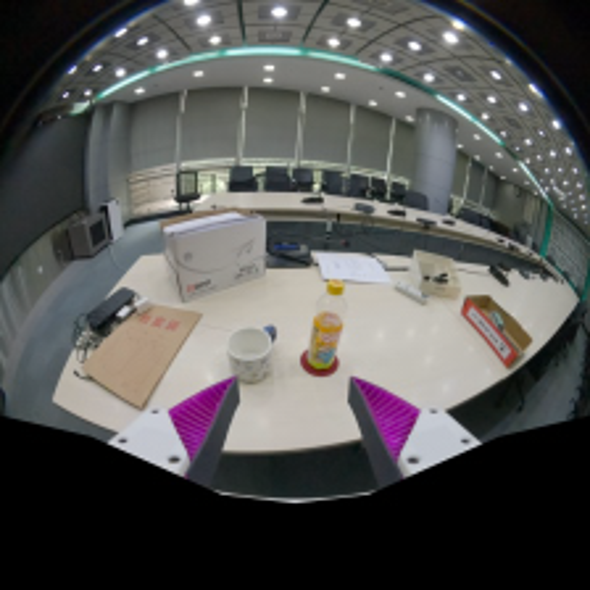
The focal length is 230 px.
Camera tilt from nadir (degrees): 57
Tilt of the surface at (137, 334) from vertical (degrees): 89
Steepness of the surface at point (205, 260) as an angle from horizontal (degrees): 88
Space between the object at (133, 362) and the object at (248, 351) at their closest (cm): 14.3
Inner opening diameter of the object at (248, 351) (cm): 8.9
